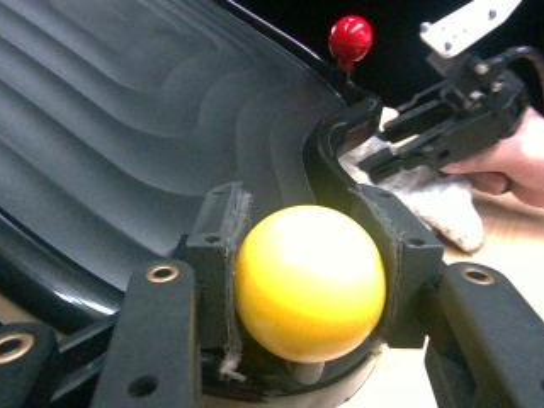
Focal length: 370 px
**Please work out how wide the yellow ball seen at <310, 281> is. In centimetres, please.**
Around 3.3 centimetres

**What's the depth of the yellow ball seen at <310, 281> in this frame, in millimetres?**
Around 76 millimetres

